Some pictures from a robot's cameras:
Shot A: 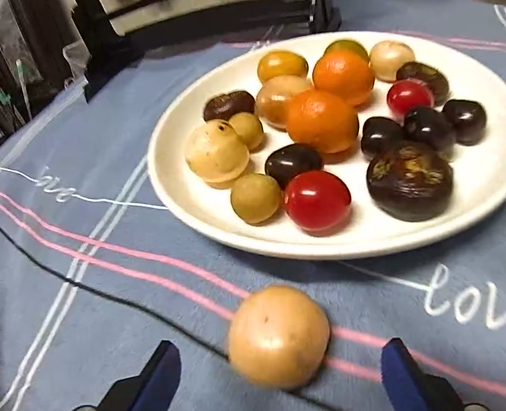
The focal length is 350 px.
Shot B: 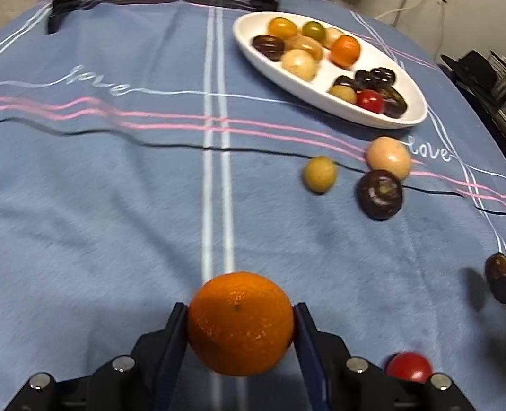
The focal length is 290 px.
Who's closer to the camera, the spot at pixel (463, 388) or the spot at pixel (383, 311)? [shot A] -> The spot at pixel (463, 388)
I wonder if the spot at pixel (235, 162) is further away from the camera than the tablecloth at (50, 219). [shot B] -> Yep
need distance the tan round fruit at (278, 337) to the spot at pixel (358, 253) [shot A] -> 1.8 in
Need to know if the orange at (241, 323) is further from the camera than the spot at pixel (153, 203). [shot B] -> Nope
